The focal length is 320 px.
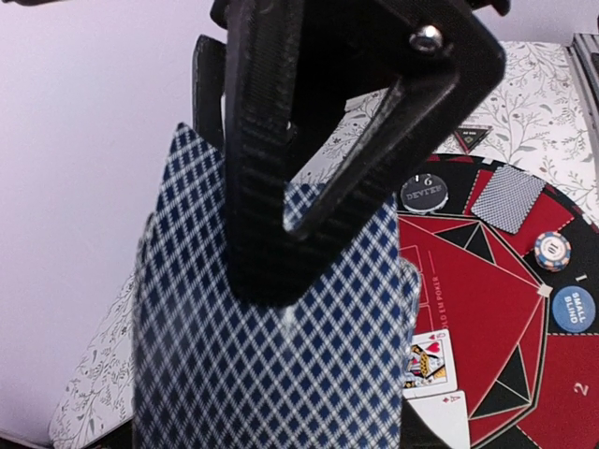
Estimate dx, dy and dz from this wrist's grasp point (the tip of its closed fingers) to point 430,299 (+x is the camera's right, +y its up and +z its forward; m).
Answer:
(0.136, -0.029, 0.205)

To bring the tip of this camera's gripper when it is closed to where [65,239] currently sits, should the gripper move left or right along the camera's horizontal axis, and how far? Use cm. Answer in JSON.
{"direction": "left", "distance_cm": 40.0}

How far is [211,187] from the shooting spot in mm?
66

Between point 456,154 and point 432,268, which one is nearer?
point 432,268

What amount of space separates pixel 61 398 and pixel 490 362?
700 mm

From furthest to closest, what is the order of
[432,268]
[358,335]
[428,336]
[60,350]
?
1. [60,350]
2. [432,268]
3. [428,336]
4. [358,335]

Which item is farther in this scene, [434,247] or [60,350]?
[60,350]

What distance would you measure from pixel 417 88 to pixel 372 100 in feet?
1.78

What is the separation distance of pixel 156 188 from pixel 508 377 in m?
0.63

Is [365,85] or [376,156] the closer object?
[376,156]

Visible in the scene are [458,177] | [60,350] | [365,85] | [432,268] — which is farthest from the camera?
[60,350]

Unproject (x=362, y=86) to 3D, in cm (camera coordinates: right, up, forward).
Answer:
(2.5, 5.1, 11.4)

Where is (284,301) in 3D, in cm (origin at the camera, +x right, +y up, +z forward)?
(-0.2, -1.7, 6.4)

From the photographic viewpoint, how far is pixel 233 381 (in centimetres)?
5.4

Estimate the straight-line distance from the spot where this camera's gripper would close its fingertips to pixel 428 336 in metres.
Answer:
0.23

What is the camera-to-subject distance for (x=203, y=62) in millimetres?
101

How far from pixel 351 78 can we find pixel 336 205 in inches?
2.75

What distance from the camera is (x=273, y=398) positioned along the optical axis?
53 mm

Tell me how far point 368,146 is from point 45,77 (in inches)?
22.63

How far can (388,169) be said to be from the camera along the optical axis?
0.07m

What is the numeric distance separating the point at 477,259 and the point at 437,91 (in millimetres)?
294

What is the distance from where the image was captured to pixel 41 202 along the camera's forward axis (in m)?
0.41

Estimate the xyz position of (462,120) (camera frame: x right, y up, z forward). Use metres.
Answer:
(0.038, 0.023, 0.063)

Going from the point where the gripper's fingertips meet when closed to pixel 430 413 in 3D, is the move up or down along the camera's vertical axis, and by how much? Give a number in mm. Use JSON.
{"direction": "down", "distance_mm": 119}

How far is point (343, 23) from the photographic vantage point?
5.6 centimetres

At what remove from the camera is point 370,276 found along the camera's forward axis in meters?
0.06

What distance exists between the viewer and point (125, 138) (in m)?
0.52
